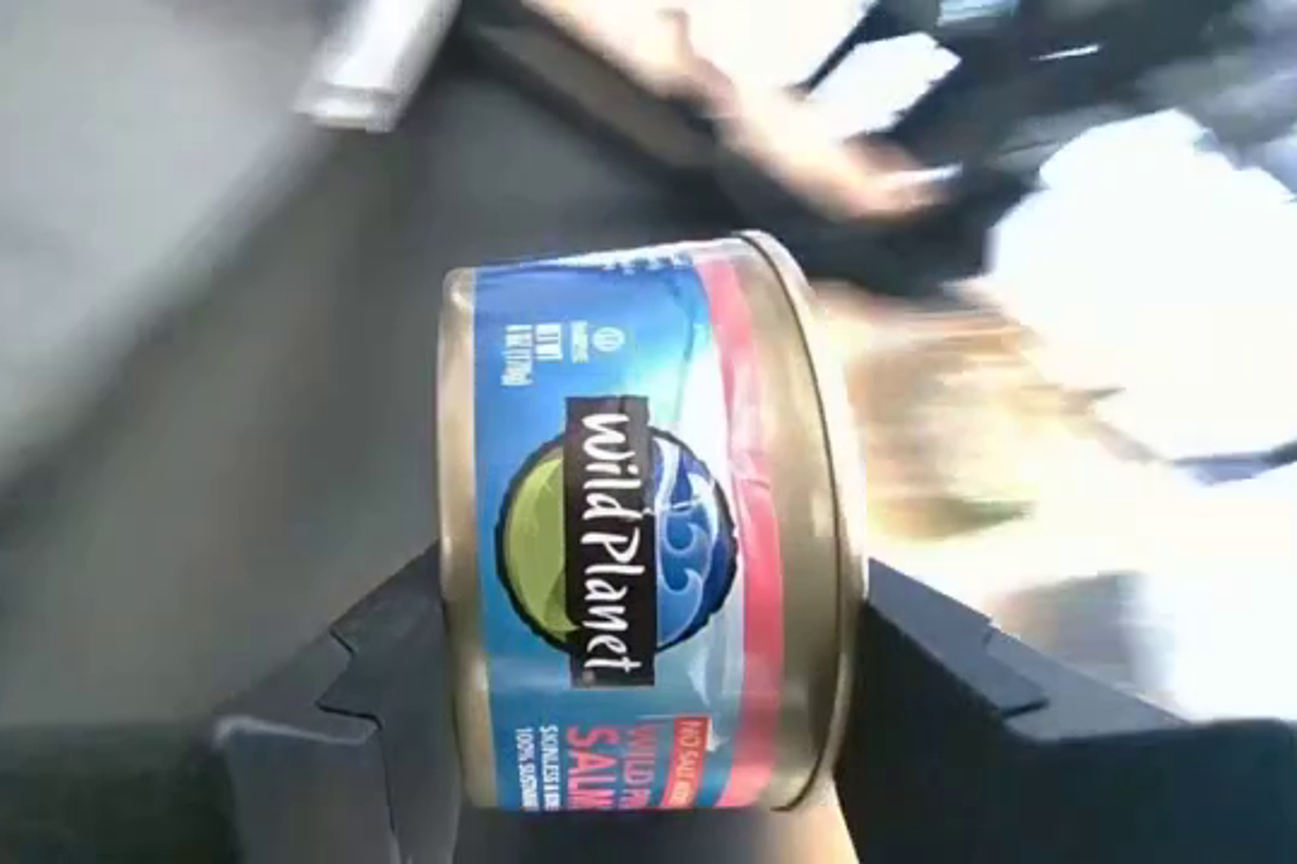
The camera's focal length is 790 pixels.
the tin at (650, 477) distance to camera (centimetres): 7.9
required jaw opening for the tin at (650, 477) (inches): 1.7
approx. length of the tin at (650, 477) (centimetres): 6.6
